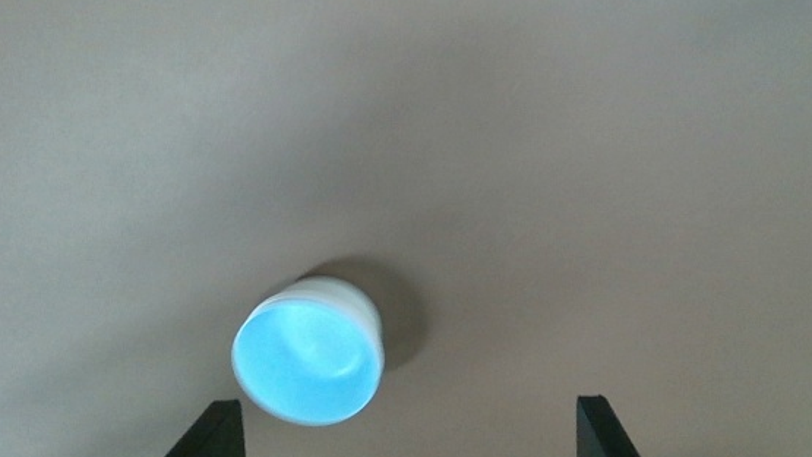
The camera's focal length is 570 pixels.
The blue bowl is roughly 12.2 centimeters across.
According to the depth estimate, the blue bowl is 48.4 centimeters from the camera.
